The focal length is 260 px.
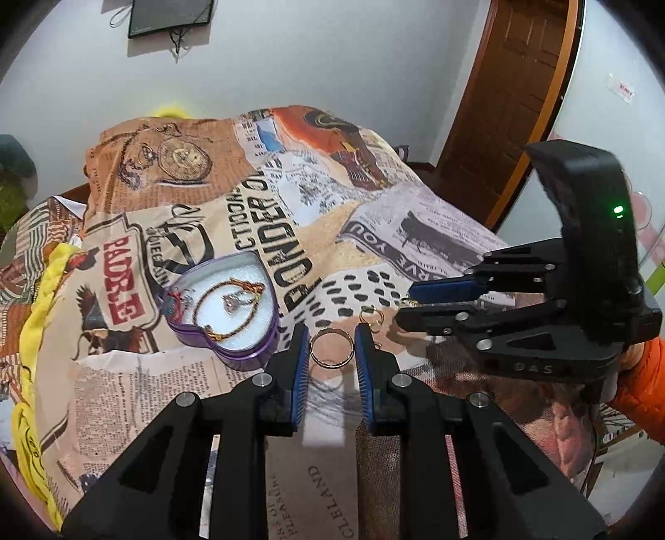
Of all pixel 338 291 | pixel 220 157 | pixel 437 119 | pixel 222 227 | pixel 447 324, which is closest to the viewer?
pixel 447 324

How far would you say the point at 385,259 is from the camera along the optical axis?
0.246m

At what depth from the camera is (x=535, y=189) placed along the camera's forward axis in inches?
34.90

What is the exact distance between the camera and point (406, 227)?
32.1 centimetres

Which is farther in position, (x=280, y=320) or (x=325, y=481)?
(x=280, y=320)

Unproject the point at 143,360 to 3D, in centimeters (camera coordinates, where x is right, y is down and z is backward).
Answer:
(-16.5, 8.1, -16.6)

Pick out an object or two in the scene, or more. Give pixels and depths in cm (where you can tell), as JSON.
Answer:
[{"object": "printed cloth", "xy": [374, 233], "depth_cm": 27.5}, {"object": "plain gold ring", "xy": [331, 347]}, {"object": "purple heart-shaped tin", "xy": [227, 310], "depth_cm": 19.5}, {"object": "brown wooden door", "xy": [511, 104], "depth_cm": 120.2}]

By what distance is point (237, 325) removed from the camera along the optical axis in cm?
18.5

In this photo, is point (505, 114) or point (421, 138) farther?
point (421, 138)

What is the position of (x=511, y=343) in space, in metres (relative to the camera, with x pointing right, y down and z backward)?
(0.089, 0.038, -0.101)

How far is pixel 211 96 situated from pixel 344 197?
3.942ft

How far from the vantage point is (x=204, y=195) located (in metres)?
0.437

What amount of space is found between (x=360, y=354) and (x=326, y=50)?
1566mm

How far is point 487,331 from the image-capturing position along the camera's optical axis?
118mm

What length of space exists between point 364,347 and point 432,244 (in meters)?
0.245

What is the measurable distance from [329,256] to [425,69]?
1.942 meters

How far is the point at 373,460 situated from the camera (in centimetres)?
10.9

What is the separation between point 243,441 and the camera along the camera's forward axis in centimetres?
5.2
